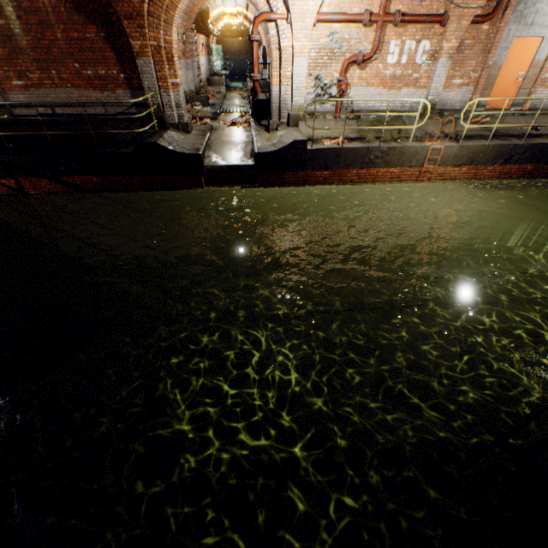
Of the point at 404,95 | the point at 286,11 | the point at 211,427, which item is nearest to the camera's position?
the point at 211,427

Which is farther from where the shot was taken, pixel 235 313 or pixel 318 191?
pixel 235 313

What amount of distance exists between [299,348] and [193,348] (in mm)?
3545

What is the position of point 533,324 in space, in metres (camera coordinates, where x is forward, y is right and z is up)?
(10.08, 9.56, -1.84)

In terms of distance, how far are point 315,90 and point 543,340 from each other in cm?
1186

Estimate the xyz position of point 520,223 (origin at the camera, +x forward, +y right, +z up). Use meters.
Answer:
(11.42, 10.26, 2.12)

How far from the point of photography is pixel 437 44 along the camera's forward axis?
923cm

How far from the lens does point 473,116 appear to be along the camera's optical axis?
10664mm

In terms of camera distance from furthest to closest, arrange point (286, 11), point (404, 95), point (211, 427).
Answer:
point (404, 95) > point (286, 11) > point (211, 427)

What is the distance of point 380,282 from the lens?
11148mm

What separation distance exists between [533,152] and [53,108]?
16624 mm

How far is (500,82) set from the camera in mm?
10062

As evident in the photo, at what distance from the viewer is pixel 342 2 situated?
8.40 m

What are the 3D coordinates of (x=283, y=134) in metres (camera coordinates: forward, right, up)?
(9.54, 0.34, 4.84)

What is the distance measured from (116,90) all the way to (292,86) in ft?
19.7

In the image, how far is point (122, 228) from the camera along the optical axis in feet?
32.8

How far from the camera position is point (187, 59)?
13906mm

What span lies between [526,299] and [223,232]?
1221 centimetres

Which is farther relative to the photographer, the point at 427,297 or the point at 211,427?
the point at 427,297

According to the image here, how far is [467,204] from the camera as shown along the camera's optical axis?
10.6 m

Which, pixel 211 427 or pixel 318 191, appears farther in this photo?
pixel 318 191

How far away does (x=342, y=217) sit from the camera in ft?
34.5

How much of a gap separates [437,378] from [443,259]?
5.66 m
